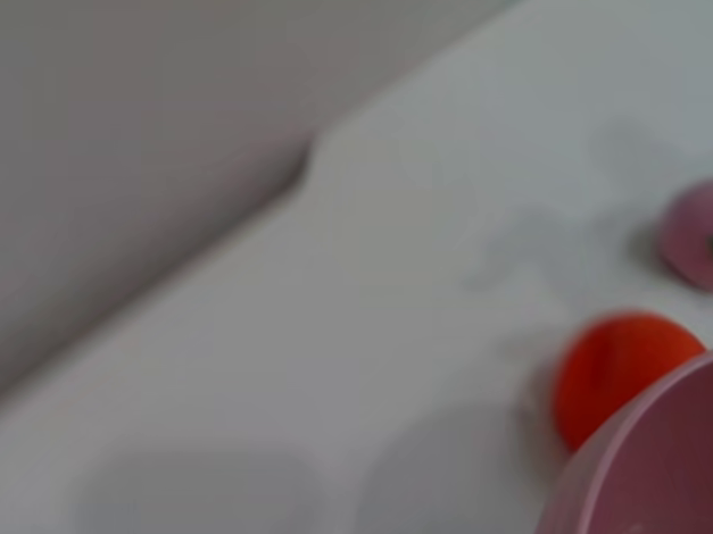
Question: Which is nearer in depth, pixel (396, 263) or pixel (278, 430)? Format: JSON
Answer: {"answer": "pixel (278, 430)"}

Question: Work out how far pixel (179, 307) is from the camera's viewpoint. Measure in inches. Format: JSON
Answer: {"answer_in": 14.9}

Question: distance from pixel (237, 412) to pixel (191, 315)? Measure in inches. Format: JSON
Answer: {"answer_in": 2.6}

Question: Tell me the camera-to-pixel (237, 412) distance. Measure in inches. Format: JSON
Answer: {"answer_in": 13.4}

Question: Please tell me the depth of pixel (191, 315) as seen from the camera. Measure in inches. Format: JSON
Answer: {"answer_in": 14.8}

